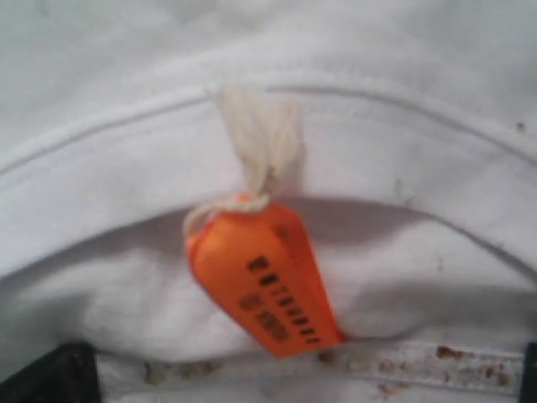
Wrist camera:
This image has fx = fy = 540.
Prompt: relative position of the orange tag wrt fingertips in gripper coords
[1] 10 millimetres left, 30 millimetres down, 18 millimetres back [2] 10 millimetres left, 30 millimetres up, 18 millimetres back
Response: 2

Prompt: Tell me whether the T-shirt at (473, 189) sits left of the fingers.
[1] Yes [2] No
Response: 2

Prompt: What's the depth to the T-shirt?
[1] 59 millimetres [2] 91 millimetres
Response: 2

